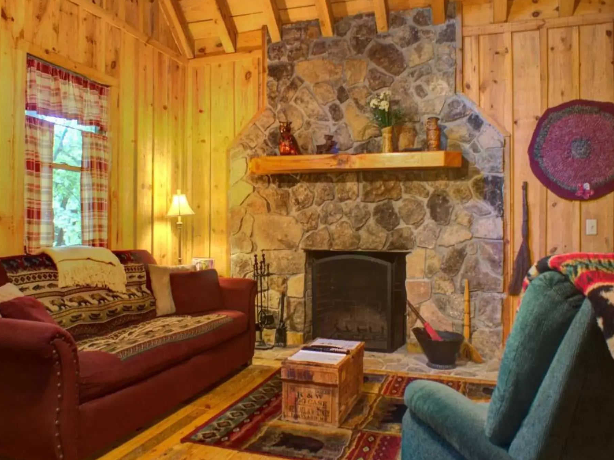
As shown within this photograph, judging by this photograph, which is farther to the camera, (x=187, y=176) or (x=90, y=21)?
(x=187, y=176)

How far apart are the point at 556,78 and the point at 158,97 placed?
341 cm

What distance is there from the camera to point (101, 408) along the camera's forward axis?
2.38m

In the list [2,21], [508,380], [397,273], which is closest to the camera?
[508,380]

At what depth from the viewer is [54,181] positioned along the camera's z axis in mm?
3805

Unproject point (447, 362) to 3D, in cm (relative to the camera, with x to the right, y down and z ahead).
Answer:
(109, 103, 427)

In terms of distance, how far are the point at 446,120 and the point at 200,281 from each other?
8.20 ft

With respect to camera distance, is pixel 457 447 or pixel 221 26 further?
pixel 221 26

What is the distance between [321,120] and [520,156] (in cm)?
173

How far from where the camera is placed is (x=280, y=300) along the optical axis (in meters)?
5.04

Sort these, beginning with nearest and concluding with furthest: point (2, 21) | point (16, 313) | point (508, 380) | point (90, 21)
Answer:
point (508, 380) → point (16, 313) → point (2, 21) → point (90, 21)

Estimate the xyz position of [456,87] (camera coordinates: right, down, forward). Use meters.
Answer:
(1.27, -1.21, 4.71)

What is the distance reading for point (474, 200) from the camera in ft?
15.1

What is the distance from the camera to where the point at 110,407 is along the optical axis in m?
2.44

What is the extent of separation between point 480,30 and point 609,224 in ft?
6.22

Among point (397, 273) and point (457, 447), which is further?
point (397, 273)

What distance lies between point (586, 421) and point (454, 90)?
3.88m

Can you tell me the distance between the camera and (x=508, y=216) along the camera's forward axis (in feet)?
15.0

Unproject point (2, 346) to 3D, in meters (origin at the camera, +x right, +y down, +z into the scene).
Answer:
(-1.26, 0.48, 2.15)

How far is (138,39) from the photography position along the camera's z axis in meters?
4.63

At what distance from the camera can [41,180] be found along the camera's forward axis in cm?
358

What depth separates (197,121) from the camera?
5.37 m

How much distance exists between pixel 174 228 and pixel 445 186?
100 inches
